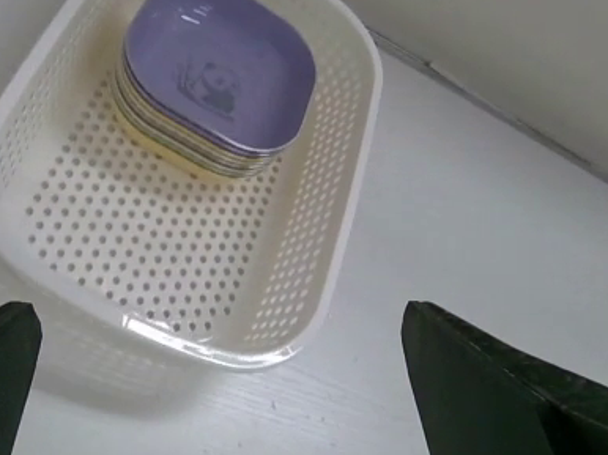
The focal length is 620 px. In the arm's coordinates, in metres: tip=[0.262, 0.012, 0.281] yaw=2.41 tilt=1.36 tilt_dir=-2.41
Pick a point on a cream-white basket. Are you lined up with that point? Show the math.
Cream-white basket: pixel (208, 270)
Where the gripper would land, going straight down: (39, 449)
Error right in the picture ≈ 0.107 m
Error up in the picture ≈ 0.137 m
Picture right, in the arm's axes = (cos(yaw), sin(yaw)) = (cos(2.41), sin(2.41)) = (-0.744, 0.668)
Picture up, in the arm's axes = (-sin(yaw), cos(yaw)) = (-0.668, -0.744)
Move = error right × picture right + error up × picture up = 0.107 × (-0.744, 0.668) + 0.137 × (-0.668, -0.744) = (-0.171, -0.030) m
New position = tip + move = (0.262, 0.012) + (-0.171, -0.030) = (0.091, -0.018) m
Length of the move = √((-0.171)² + (-0.030)²) = 0.174 m
Lined up (within 0.02 m)? 0.174 ≥ 0.02, so no
